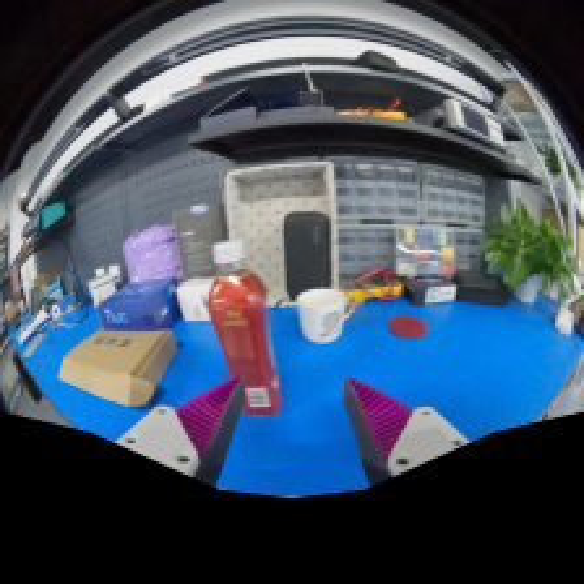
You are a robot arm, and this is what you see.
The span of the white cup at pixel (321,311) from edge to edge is 85 mm.
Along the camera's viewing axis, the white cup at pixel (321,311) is 378 mm out.
